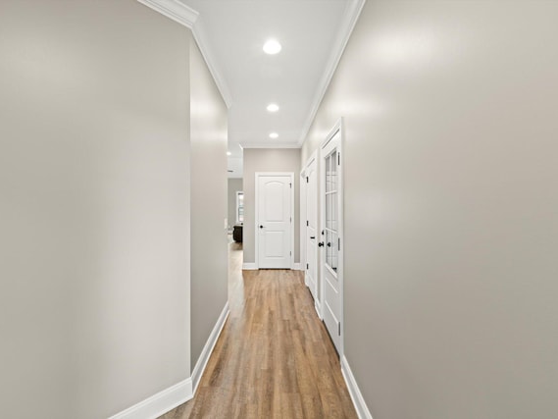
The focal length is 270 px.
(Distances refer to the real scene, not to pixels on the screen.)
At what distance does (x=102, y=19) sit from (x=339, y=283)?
2418 mm

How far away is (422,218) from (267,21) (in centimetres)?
182

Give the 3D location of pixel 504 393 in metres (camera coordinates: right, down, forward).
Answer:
(0.53, 0.44, 0.66)

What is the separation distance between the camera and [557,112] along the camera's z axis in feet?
1.77

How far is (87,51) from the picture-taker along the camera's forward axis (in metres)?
1.41

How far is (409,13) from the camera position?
3.71 ft

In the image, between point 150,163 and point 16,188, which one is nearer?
point 16,188

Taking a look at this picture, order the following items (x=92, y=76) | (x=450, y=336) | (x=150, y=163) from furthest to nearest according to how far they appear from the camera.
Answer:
(x=150, y=163), (x=92, y=76), (x=450, y=336)

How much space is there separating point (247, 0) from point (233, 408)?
2.70 metres

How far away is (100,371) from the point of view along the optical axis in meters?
1.46

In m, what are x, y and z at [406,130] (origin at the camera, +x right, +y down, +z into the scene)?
(0.54, -0.34, 1.18)

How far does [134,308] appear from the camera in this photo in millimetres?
1610

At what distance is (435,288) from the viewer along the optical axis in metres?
0.95

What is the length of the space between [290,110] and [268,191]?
90.3 inches

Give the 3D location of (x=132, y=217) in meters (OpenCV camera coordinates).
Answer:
(-0.89, 0.05, 1.61)

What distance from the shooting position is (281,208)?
19.3 feet

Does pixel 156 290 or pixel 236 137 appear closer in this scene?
pixel 156 290

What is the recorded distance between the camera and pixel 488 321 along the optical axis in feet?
2.30

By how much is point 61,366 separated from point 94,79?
58.5 inches

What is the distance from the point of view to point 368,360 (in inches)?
64.8

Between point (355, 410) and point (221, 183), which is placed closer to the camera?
point (355, 410)

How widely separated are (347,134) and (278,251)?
4092 mm

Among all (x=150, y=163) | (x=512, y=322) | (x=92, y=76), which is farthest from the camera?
(x=150, y=163)
